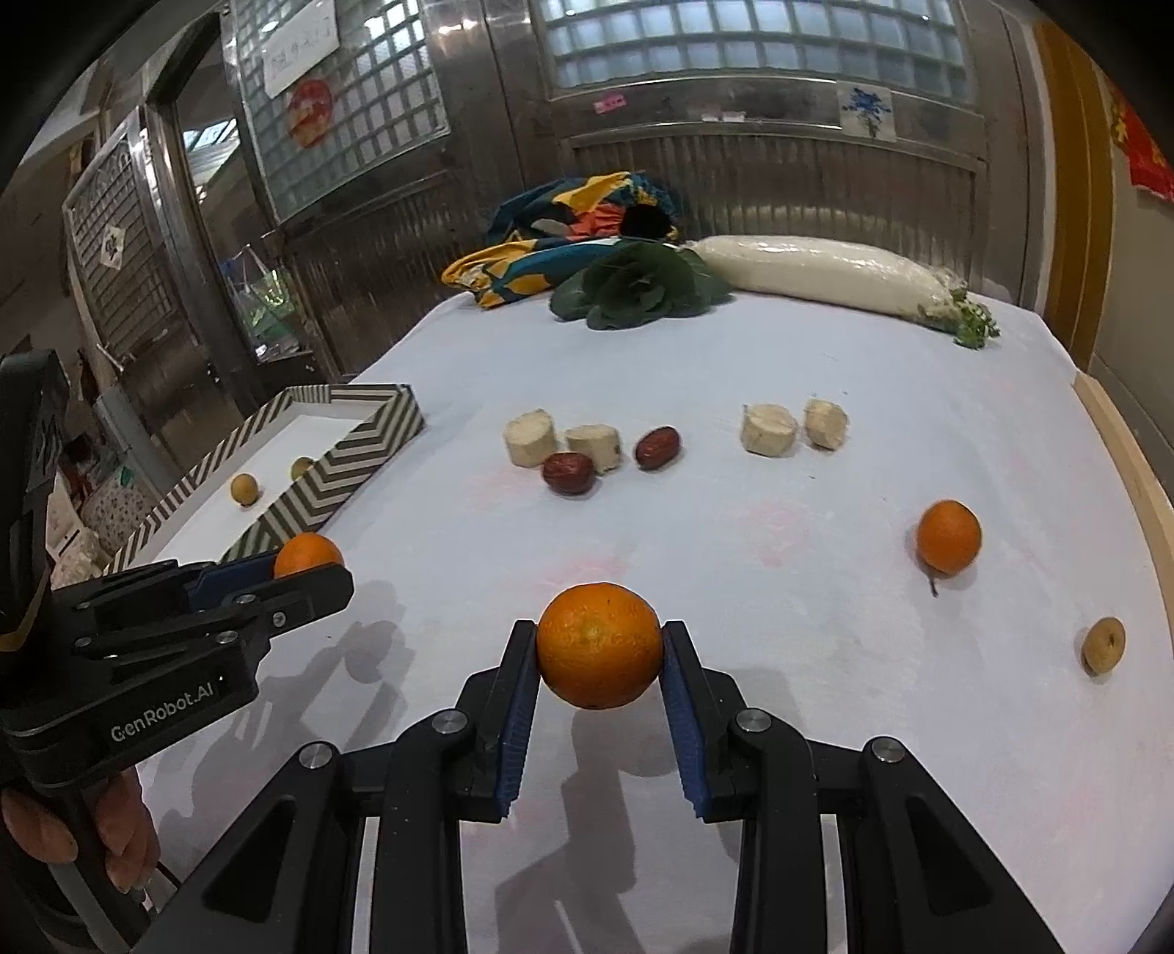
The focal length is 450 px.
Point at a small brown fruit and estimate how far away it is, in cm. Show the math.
Location: (569, 472)
Edge pixels: (542, 473), (594, 473)
Size in the image = 594 - 542 = 52 px
True size ≈ 2.7 cm
Distance from the camera = focal length · true size / size in the image = 450 · 2.7 / 52 = 23.4 cm
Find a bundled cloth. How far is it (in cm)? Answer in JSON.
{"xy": [532, 249], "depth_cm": 50.3}
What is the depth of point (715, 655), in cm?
15.9
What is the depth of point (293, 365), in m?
1.364
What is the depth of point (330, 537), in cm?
25.1
